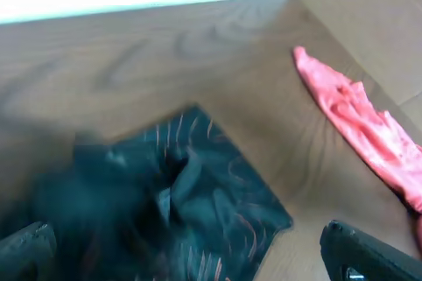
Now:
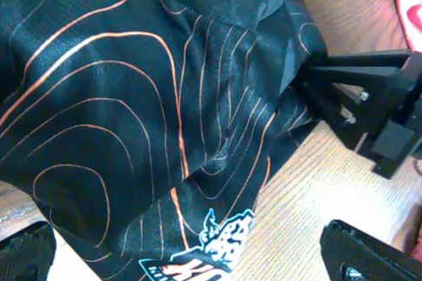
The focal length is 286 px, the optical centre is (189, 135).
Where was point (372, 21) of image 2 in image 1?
[302, 127]
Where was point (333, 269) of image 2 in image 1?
on the gripper
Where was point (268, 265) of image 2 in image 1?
out of view
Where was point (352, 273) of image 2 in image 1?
on the gripper
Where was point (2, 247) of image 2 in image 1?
on the gripper
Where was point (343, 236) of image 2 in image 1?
on the gripper
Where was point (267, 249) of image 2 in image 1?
out of view
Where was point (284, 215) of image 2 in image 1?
out of view
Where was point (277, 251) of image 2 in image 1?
out of view
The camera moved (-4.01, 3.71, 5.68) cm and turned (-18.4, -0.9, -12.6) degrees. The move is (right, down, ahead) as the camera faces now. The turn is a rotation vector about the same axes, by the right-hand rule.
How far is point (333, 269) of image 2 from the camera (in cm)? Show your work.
In image 1: it moves with the camera, so can't triangulate
Estimated depth ~ 8.8 cm
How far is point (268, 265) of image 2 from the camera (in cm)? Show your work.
In image 1: out of view, so can't triangulate
Estimated depth ~ 21.5 cm
